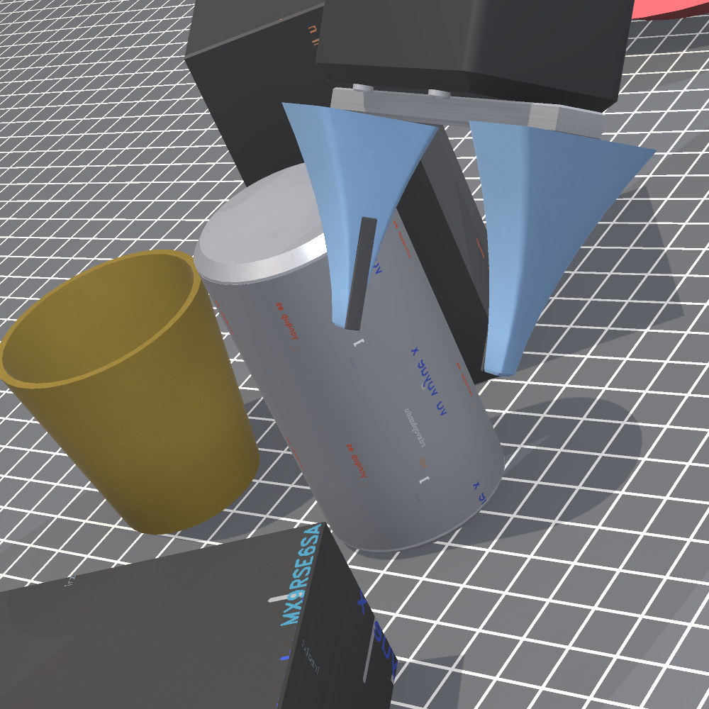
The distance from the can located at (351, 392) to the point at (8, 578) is 19.4 centimetres.
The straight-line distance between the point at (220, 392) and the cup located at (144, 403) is 3.5 centimetres.
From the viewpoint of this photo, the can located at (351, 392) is 57.3 centimetres away.
